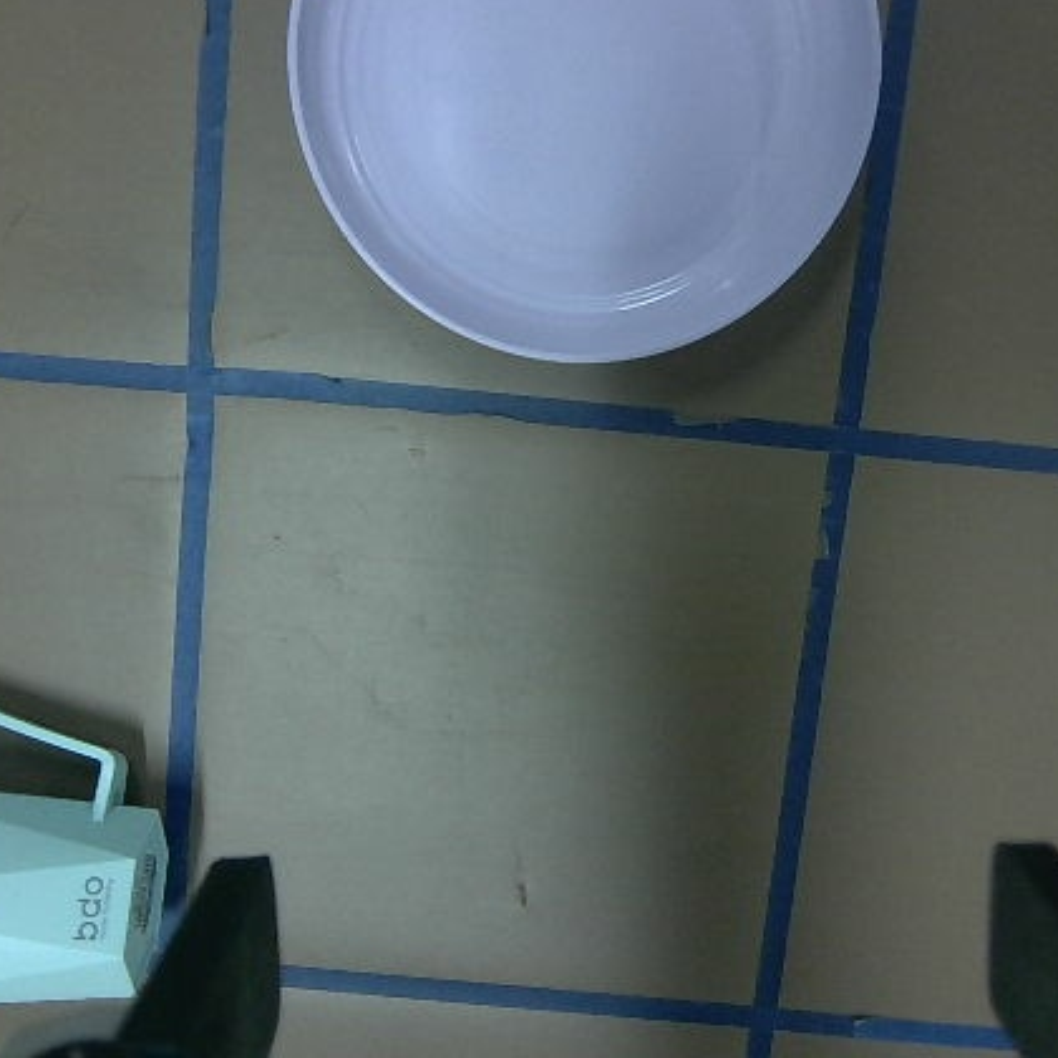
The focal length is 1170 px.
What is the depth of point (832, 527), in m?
0.45
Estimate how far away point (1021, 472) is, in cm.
44.3
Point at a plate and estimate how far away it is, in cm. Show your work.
Position in the image: (588, 69)
Opposite edges: (293, 105), (875, 105)
Span in pixels = 875 - 293 = 582 px
True span ≈ 19.9 cm
Depth = focal length * true span / span in pixels = 1170 * 19.9 / 582 = 40.0 cm
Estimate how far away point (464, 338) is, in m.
0.43
